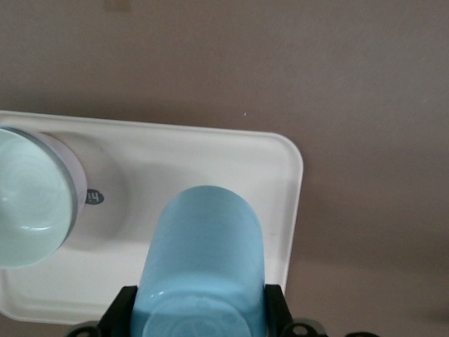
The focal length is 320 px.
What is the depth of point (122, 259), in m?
0.333
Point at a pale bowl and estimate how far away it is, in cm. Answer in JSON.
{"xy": [7, 194], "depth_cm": 29.8}
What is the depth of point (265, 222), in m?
0.321
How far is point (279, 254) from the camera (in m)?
0.330
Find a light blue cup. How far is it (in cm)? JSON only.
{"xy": [200, 278], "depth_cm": 12.8}
